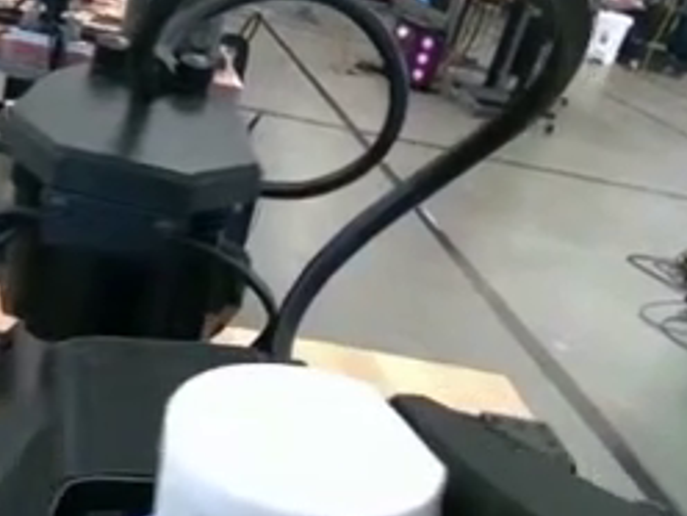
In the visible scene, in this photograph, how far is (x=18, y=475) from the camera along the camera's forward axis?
8.0cm

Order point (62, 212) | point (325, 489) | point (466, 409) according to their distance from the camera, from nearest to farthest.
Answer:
point (325, 489) < point (62, 212) < point (466, 409)

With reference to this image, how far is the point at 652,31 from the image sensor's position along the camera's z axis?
632.4cm

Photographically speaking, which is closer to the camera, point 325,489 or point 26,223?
point 325,489

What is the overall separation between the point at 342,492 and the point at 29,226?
6.38 inches

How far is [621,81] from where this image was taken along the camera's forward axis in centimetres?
658.0

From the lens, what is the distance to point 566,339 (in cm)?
339.4

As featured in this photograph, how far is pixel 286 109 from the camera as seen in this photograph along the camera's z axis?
203.89 inches

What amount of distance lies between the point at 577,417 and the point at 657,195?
10.363ft

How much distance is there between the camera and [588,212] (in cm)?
503.1

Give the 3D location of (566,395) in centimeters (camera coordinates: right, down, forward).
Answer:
(66.5, 42.7, 298.7)

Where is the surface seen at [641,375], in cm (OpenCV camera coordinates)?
(97.1, 40.0, 330.4)

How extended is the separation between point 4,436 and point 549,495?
0.167ft

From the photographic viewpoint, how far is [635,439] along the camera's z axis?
285.1cm

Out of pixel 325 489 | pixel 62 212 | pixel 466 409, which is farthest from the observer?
pixel 466 409

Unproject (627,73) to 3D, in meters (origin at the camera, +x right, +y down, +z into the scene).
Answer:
(1.819, -1.219, 6.535)

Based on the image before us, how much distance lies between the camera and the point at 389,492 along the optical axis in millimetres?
88

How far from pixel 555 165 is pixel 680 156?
3.281 feet

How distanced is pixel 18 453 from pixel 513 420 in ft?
2.479

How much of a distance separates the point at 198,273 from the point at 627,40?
258.77 inches

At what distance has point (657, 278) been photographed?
14.152ft

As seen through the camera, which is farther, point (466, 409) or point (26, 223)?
point (466, 409)
